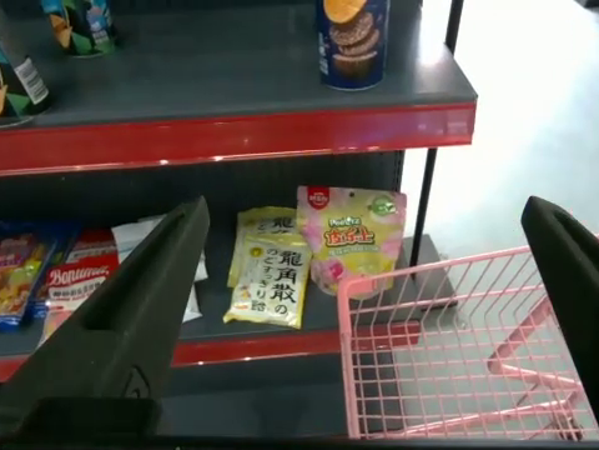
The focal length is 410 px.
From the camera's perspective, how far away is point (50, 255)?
2.695 ft

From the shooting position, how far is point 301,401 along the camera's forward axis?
1005 millimetres

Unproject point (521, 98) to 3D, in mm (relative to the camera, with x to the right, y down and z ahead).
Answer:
(1155, -658, 2056)

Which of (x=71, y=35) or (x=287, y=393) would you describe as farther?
(x=287, y=393)

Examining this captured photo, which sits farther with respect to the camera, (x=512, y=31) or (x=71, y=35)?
(x=512, y=31)

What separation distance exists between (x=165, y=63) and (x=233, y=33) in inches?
4.15

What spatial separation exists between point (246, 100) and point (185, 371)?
0.867 metres

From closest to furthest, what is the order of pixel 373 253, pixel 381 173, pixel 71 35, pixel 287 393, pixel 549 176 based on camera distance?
pixel 71 35, pixel 373 253, pixel 381 173, pixel 287 393, pixel 549 176

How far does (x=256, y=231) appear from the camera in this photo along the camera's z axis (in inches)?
32.59

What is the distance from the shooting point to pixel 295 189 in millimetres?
868

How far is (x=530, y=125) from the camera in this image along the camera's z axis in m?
1.933

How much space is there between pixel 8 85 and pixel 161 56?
0.164m

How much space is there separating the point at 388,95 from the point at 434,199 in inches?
56.30

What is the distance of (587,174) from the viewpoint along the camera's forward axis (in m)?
1.708

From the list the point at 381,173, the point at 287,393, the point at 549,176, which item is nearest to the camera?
the point at 381,173

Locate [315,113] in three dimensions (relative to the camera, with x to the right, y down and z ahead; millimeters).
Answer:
(17, -107, 396)

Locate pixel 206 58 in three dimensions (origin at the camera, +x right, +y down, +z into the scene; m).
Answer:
(-0.105, -0.191, 0.485)

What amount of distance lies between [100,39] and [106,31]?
0.039ft

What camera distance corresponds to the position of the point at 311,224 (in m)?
0.669

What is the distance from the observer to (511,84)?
7.001ft

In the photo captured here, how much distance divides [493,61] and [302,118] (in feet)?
7.624

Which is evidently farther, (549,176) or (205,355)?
(549,176)

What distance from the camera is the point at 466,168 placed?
1826 millimetres
